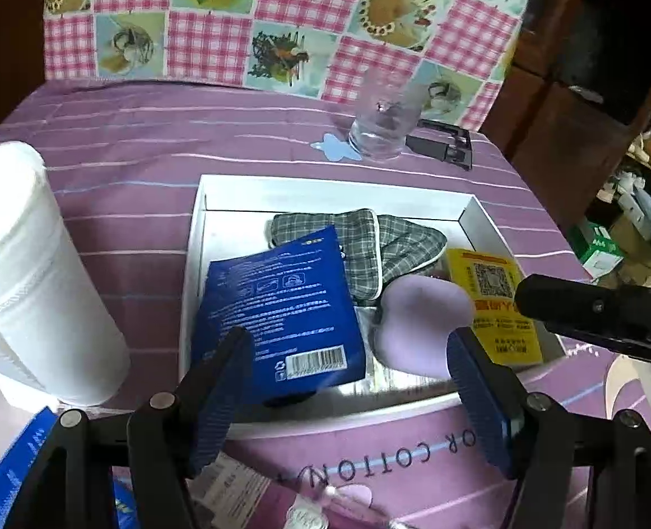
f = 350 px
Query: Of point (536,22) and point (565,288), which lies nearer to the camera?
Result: point (565,288)
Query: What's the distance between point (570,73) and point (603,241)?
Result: 69.3 cm
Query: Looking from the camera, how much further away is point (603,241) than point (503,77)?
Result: 40.0 cm
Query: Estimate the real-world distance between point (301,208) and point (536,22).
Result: 53.0 cm
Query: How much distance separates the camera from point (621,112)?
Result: 47.7 cm
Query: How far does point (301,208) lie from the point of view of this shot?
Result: 30.7 cm
